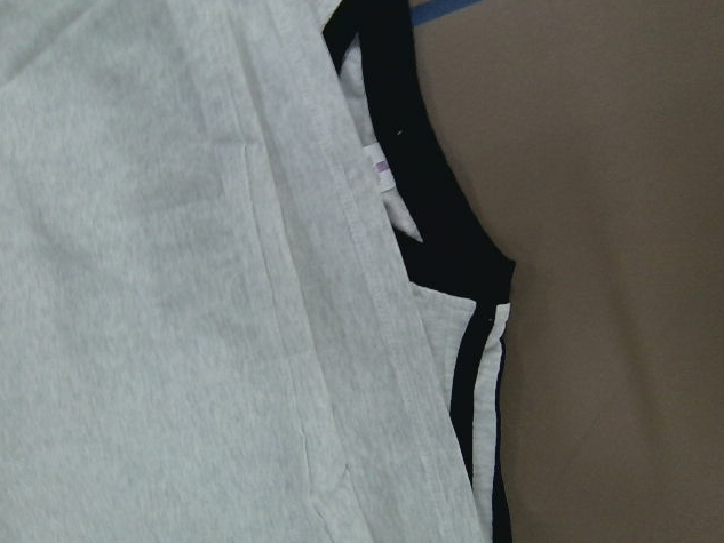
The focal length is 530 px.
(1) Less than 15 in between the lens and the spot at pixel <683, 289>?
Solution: yes
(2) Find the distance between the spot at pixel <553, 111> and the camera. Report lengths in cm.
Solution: approx. 25.4 cm
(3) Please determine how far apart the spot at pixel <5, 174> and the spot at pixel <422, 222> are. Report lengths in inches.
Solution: approx. 10.4 in
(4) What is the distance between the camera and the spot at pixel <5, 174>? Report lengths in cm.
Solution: approx. 33.1 cm
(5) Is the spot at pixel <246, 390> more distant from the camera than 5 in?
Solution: yes
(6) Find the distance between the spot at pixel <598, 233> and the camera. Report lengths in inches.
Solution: approx. 9.8 in
